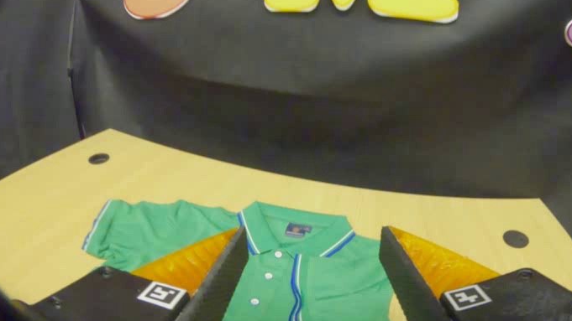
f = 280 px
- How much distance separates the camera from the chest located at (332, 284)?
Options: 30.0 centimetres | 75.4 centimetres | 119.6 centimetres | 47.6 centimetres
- 30.0 centimetres
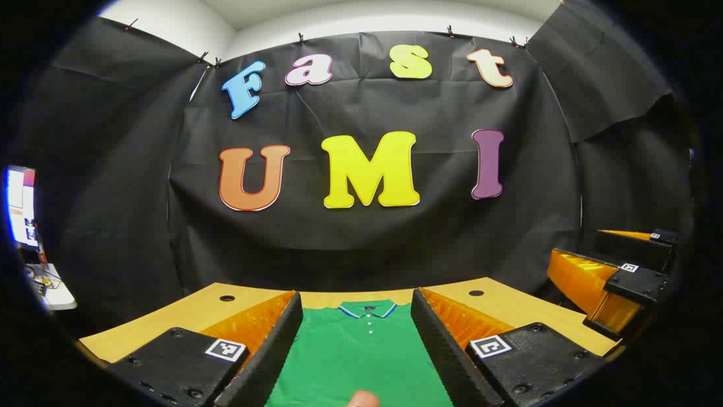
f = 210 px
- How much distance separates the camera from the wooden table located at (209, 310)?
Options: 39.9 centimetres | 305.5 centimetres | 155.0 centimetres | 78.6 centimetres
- 39.9 centimetres
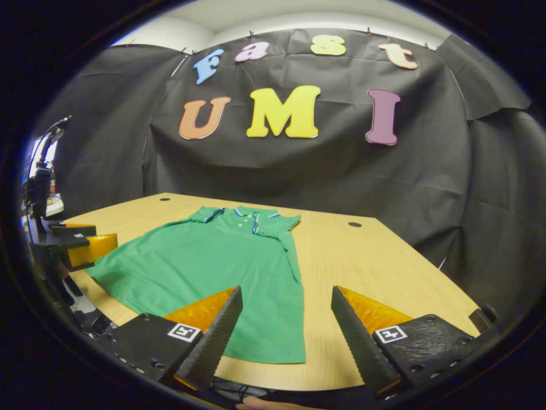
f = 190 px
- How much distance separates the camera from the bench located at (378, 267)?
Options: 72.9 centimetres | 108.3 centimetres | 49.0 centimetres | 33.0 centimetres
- 33.0 centimetres
